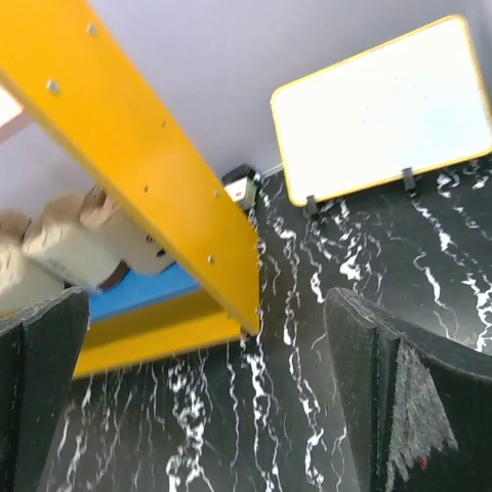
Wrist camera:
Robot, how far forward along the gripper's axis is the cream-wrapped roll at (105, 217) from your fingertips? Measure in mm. Still 244 mm.
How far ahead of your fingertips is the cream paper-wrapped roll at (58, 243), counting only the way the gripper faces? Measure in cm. About 25.0 cm, forward only.
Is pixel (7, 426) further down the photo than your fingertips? Yes.
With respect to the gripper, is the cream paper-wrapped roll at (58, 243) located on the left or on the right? The cream paper-wrapped roll at (58, 243)? left.
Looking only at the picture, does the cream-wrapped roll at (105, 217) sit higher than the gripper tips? Yes.
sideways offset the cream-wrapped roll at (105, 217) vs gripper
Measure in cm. Roughly 12.8 cm left.
